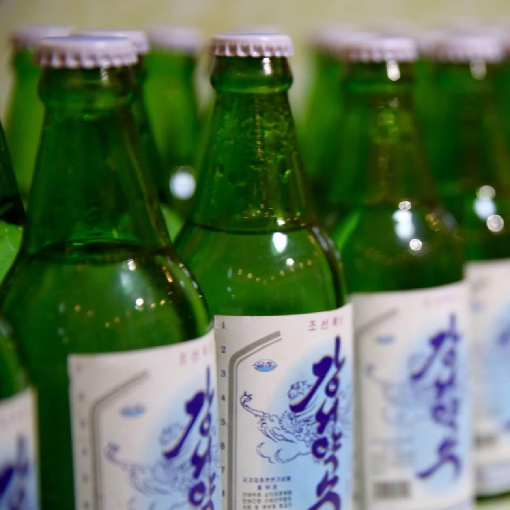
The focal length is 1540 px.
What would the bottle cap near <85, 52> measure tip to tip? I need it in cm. 3.3 centimeters
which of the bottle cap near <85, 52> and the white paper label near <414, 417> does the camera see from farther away The white paper label
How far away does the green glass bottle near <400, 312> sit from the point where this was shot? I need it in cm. 64.9 centimeters
